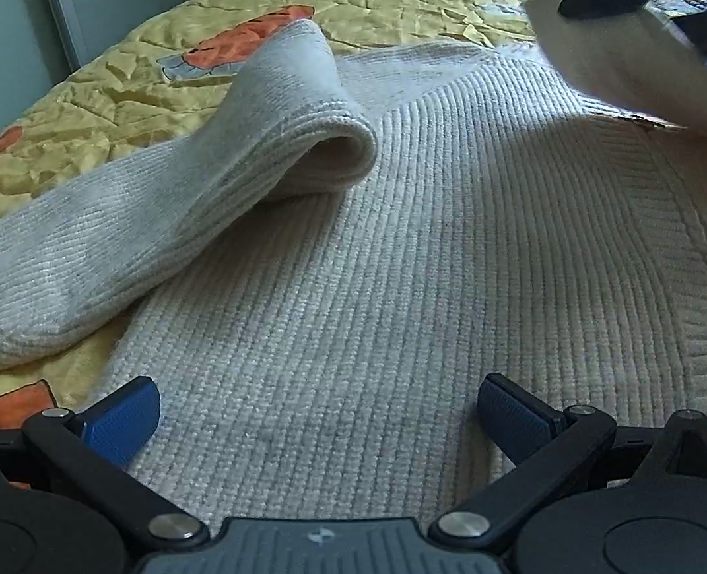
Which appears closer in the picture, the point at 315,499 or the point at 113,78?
the point at 315,499

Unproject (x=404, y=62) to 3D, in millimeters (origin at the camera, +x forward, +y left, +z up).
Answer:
(342, -40, 167)

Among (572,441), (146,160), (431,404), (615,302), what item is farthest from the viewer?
(146,160)

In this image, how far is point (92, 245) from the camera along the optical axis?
20.9 centimetres

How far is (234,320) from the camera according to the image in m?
0.17

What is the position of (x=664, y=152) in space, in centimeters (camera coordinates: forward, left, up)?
(25.6, -19.6, 8.1)

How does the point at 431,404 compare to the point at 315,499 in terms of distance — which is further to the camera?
the point at 431,404

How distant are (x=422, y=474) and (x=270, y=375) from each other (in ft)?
0.20

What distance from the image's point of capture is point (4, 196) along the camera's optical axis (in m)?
0.26

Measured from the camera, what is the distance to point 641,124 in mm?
277

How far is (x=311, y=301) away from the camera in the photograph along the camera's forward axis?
0.18 m

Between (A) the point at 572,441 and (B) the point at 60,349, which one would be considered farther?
(B) the point at 60,349

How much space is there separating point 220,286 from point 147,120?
0.621ft

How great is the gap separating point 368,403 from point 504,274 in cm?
7.8

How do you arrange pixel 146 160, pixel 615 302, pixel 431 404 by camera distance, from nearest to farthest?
pixel 431 404, pixel 615 302, pixel 146 160

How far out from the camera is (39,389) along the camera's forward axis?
0.514 feet

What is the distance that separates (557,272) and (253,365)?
124mm

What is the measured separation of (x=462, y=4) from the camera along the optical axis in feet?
1.62

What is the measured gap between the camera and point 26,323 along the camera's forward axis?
17.5 cm

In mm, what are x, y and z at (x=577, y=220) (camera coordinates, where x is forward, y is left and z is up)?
(211, -105, 30)

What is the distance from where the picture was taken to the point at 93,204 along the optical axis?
0.23 meters

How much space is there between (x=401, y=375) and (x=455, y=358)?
0.066ft

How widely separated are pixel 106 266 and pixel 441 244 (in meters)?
0.14
